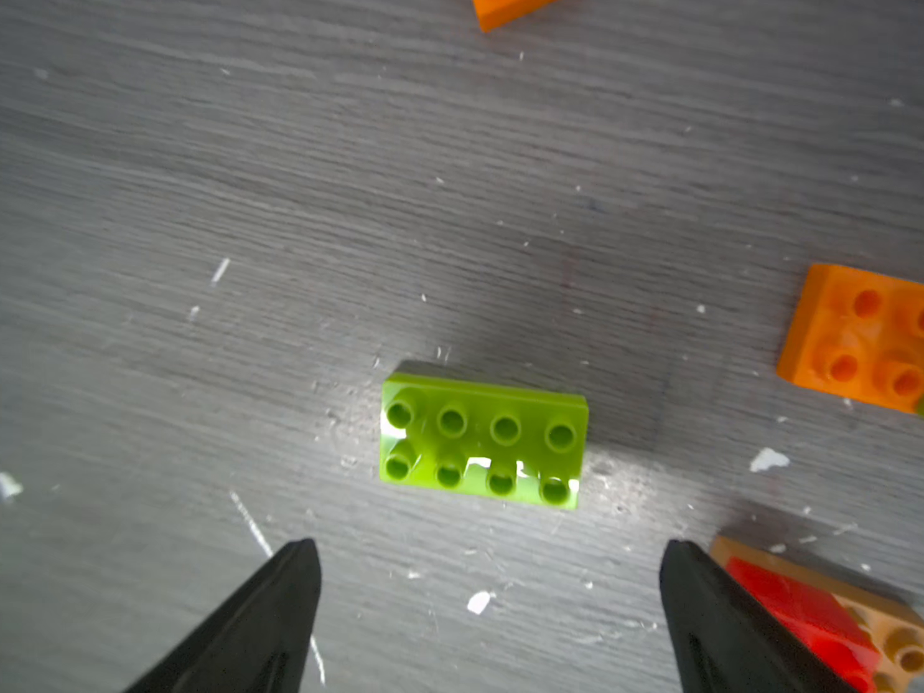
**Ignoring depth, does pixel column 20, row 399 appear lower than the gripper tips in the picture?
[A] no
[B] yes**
[A]

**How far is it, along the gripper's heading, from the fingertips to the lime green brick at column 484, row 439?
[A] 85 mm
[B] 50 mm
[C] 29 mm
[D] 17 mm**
[C]

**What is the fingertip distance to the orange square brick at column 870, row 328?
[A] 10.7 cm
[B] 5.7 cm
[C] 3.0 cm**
[A]

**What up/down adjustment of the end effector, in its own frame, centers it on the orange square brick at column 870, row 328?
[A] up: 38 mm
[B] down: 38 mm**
[A]

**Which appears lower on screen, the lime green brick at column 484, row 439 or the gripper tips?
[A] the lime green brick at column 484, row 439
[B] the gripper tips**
[B]

